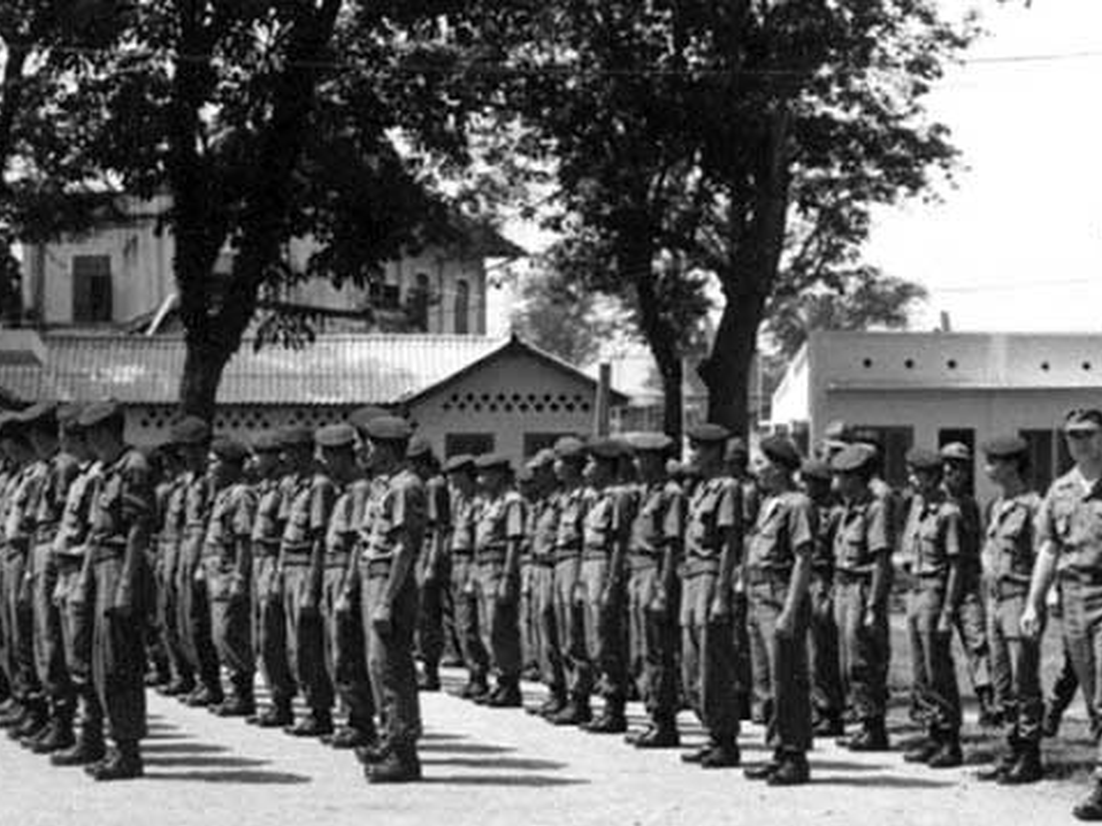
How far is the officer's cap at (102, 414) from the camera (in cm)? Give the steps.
Edges: (76, 419), (120, 404)
Physical span ~ 25.5 cm
Span in pixels = sqrt((120 - 76)**2 + (419 - 404)**2) = 46 px
Focal length ~ 2250 px
Depth = focal length * physical span / span in pixels = 2250 * 25.5 / 46 = 1247.3 cm
